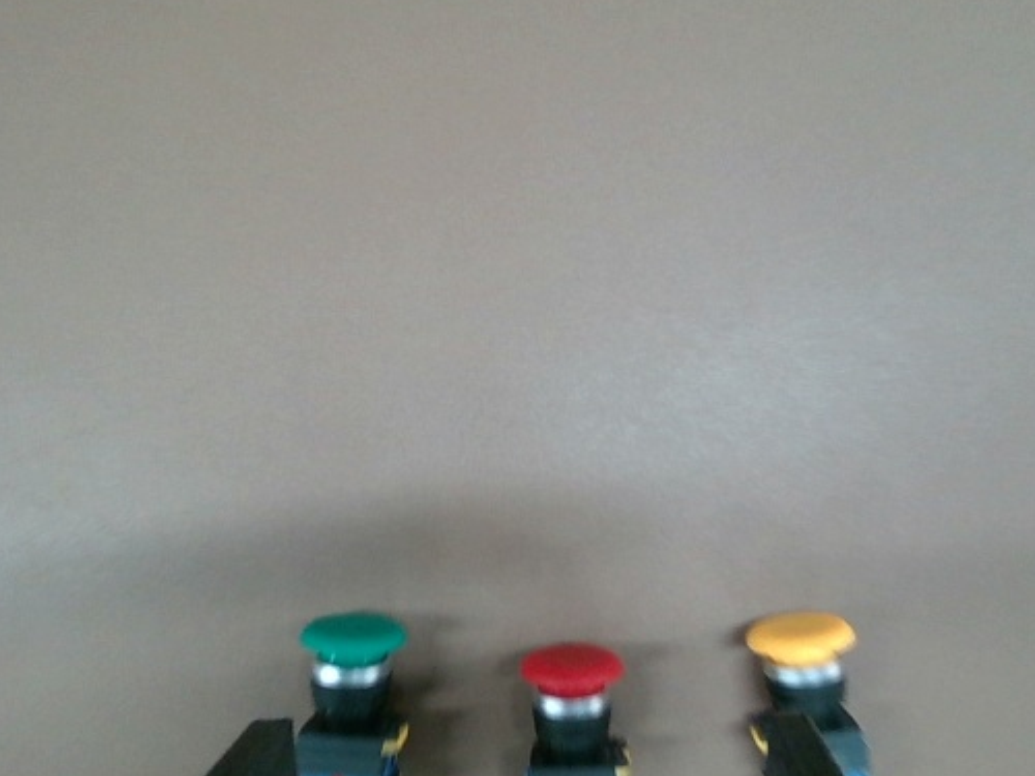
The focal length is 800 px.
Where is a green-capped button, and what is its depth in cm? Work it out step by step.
Position in the image: (342, 640)
Edge pixels: (301, 640), (404, 640)
Size in the image = 404 - 301 = 103 px
Real size ≈ 3.7 cm
Depth = focal length · real size / size in the image = 800 · 3.7 / 103 = 28.7 cm
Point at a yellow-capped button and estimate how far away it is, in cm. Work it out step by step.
Position in the image: (802, 640)
Edge pixels: (746, 640), (855, 640)
Size in the image = 855 - 746 = 109 px
Real size ≈ 3.9 cm
Depth = focal length · real size / size in the image = 800 · 3.9 / 109 = 28.6 cm
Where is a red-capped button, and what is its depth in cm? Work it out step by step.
Position in the image: (568, 671)
Edge pixels: (520, 671), (622, 671)
Size in the image = 622 - 520 = 102 px
Real size ≈ 3.7 cm
Depth = focal length · real size / size in the image = 800 · 3.7 / 102 = 29.0 cm
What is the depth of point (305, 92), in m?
0.320
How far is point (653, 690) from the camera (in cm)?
31.6
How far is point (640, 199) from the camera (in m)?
0.319
